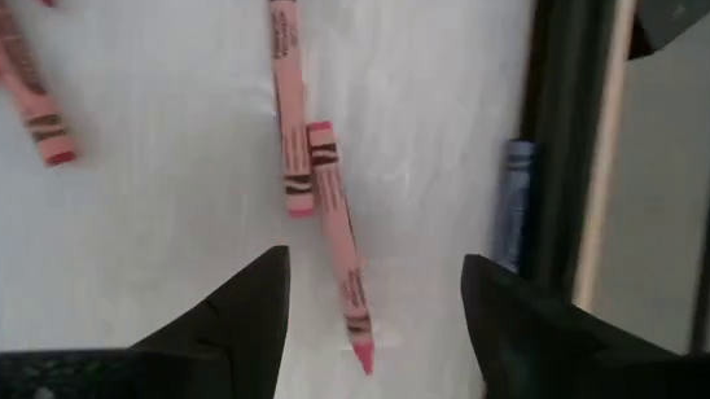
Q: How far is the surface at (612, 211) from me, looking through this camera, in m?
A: 0.241
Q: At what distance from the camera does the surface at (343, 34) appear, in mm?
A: 142
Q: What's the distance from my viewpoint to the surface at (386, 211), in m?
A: 0.151
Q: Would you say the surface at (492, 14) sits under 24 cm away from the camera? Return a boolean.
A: True
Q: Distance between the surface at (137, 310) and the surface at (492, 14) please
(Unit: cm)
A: 16.1
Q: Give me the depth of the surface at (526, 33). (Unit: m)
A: 0.160
